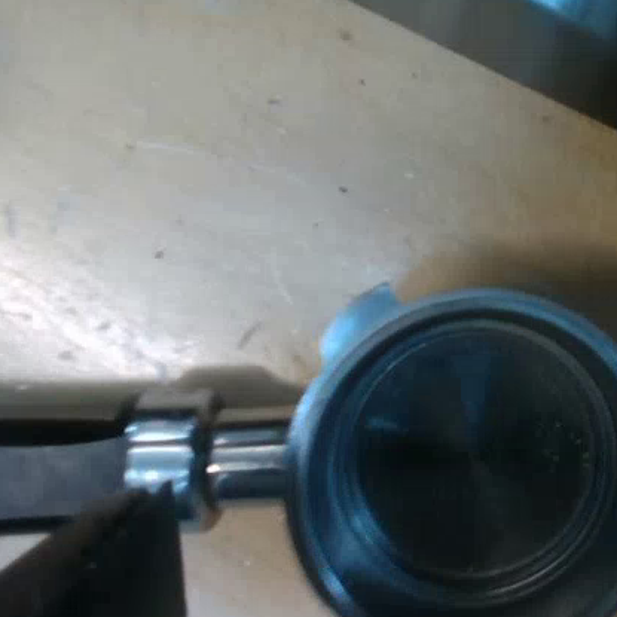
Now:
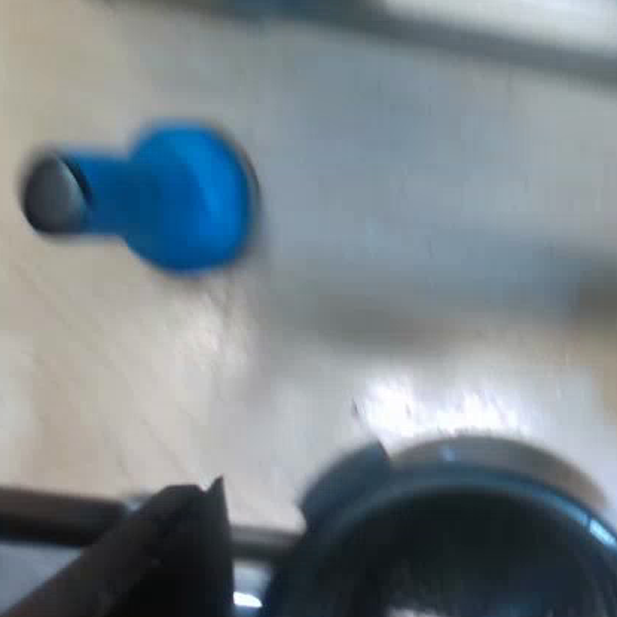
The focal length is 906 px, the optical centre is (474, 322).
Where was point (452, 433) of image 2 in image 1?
hidden
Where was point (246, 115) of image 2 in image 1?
out of view
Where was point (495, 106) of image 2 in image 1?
[290, 36]
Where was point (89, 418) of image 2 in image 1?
out of view
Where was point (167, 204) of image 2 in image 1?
out of view
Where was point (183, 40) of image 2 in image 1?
out of view
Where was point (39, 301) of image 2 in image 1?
out of view
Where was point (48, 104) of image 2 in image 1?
out of view
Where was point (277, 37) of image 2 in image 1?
out of view
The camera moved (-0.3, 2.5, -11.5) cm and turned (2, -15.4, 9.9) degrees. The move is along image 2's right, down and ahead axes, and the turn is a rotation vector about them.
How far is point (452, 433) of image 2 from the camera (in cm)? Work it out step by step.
Same point in image 1: hidden, so can't triangulate
Depth: about 30.3 cm
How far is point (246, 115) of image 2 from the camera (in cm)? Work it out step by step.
Same point in image 1: out of view, so can't triangulate
Depth: about 31.0 cm
